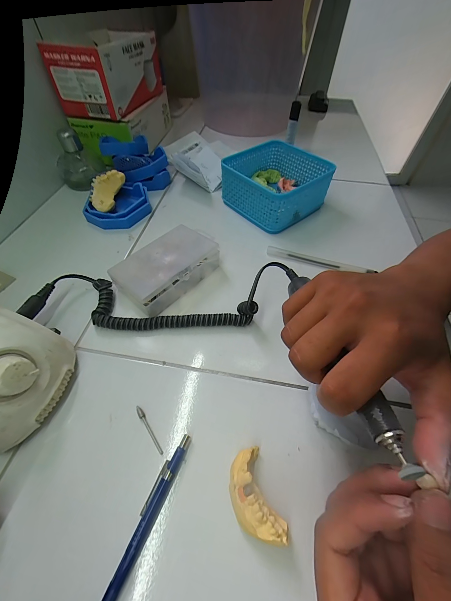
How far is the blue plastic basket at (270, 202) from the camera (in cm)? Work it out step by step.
Endpoints: (221, 171), (335, 171)
Real size: about 18.0 cm
Apparent size = 335 - 221 = 114 px
Focal length: about 240 px
Distance from the camera = focal length * real size / apparent size = 240 * 18.0 / 114 = 37.9 cm
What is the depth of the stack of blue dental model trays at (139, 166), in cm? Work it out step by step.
Endpoints: (102, 154), (166, 155)
Real size: about 11.2 cm
Apparent size = sqrt((166 - 102)^2 + (155 - 154)^2) = 64 px
Distance from the camera = focal length * real size / apparent size = 240 * 11.2 / 64 = 42.0 cm
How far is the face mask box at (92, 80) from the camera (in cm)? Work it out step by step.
Endpoints: (47, 72), (161, 72)
Real size: about 20.1 cm
Apparent size = 161 - 47 = 114 px
Distance from the camera = focal length * real size / apparent size = 240 * 20.1 / 114 = 42.3 cm
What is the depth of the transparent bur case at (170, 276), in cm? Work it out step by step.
Endpoints: (127, 297), (205, 236)
Real size: about 12.2 cm
Apparent size = sqrt((205 - 127)^2 + (297 - 236)^2) = 99 px
Distance from the camera = focal length * real size / apparent size = 240 * 12.2 / 99 = 29.6 cm
